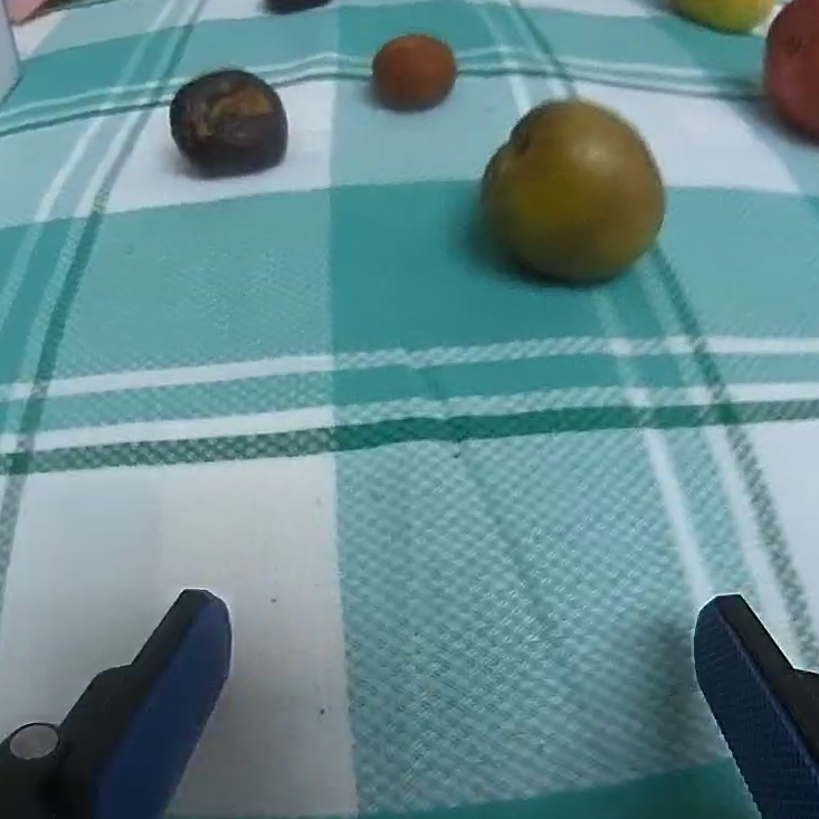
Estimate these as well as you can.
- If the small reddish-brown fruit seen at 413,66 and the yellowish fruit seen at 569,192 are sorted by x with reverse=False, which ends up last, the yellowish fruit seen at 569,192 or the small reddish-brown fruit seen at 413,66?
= the yellowish fruit
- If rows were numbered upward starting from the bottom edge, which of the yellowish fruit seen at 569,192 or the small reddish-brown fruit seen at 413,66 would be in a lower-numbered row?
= the yellowish fruit
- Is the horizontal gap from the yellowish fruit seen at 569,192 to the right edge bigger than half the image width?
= no
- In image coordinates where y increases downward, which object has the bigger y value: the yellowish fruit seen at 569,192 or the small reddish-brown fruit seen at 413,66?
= the yellowish fruit
